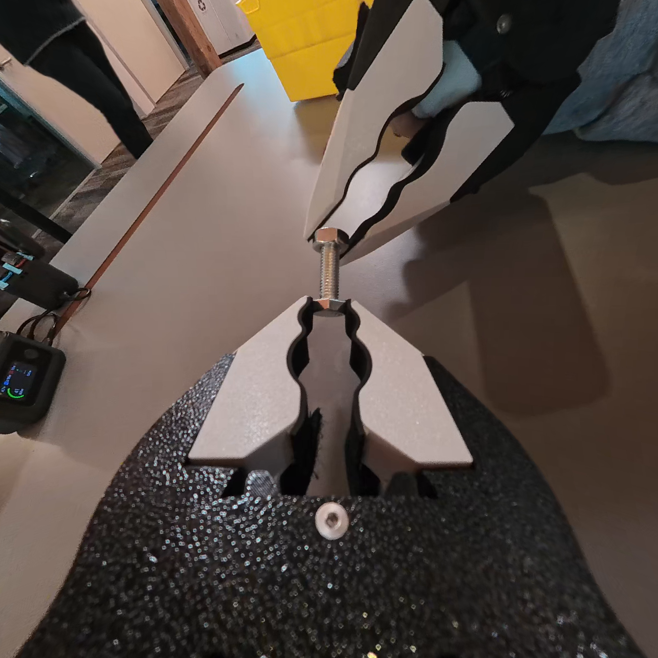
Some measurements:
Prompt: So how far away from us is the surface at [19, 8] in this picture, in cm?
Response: 121.0 centimeters.

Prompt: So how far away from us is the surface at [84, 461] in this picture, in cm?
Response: 20.6 centimeters.

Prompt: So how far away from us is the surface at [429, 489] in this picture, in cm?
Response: 6.0 centimeters.

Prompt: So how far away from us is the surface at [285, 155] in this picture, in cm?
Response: 32.5 centimeters.

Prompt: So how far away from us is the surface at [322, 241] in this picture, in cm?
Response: 13.6 centimeters.

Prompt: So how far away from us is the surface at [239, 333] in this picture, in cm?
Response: 21.3 centimeters.

